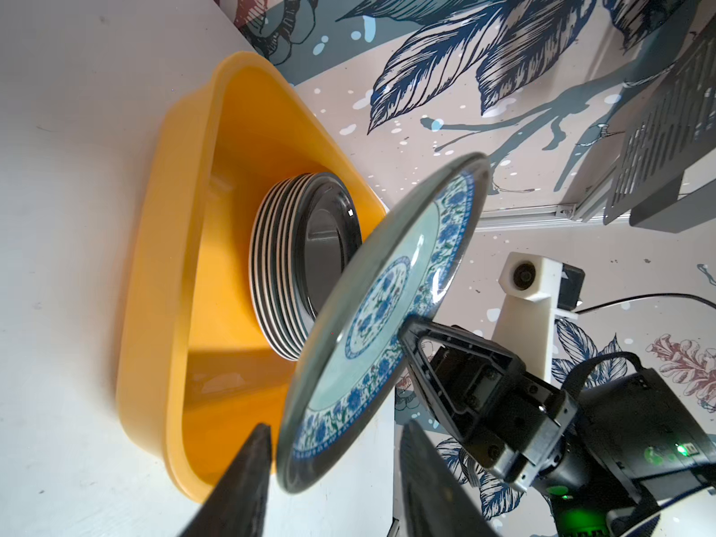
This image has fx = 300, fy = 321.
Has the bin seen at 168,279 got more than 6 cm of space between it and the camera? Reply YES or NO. YES
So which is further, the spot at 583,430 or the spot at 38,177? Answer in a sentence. Between the spot at 38,177 and the spot at 583,430, the one that lies farther from the camera is the spot at 583,430.
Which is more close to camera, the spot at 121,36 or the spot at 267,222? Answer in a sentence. Looking at the spot at 121,36 and the spot at 267,222, the camera sits closer to the spot at 121,36.
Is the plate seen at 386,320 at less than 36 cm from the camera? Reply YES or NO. YES
